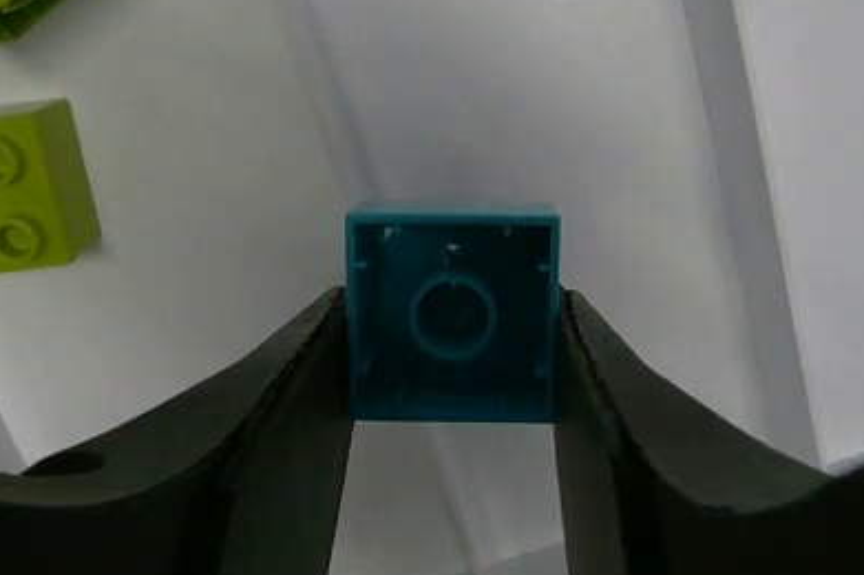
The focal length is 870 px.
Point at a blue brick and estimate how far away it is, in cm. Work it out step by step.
Location: (454, 288)
Edge pixels: (451, 208), (451, 419)
Apparent span = 419 − 208 = 211 px
Actual span ≈ 3.4 cm
Distance = focal length × actual span / apparent span = 870 × 3.4 / 211 = 14.0 cm
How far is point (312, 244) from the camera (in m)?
0.20
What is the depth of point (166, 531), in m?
0.06
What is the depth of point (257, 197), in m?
0.19
